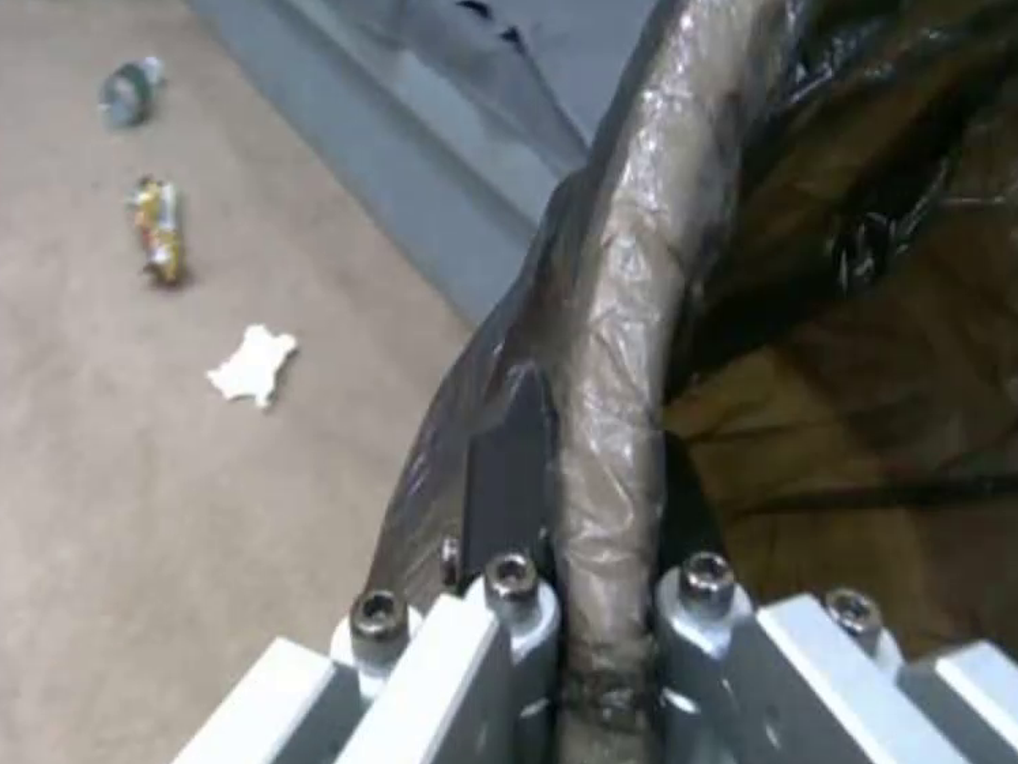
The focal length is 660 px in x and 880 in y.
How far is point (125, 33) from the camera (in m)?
1.327
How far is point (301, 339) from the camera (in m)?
0.850
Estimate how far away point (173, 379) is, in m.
0.777
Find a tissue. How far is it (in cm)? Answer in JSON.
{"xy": [255, 364], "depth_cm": 80.5}
